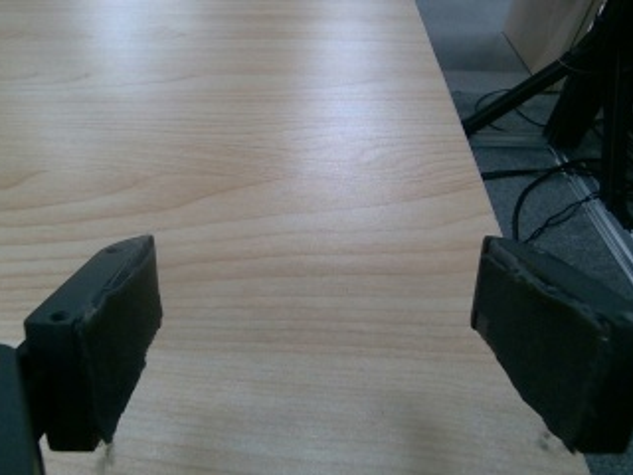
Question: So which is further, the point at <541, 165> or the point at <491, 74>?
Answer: The point at <491, 74>.

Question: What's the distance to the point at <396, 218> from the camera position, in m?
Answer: About 0.175 meters.

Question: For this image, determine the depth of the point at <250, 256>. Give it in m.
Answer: About 0.159 meters.

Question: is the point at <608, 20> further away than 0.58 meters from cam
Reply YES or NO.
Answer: YES.

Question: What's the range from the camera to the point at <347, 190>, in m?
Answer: About 0.186 meters.

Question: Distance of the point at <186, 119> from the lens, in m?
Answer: About 0.221 meters.

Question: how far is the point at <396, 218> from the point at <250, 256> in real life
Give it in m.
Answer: About 0.061 meters.

